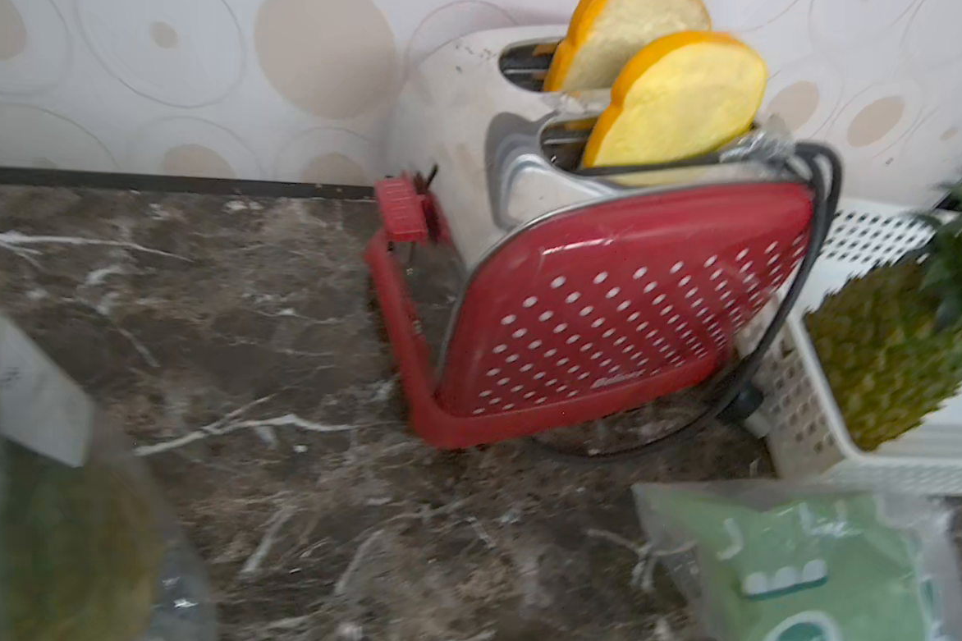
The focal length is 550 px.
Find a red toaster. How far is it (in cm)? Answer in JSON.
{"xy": [571, 286], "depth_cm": 27.9}
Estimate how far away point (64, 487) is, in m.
0.204
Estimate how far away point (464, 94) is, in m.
0.296
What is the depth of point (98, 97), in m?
0.421
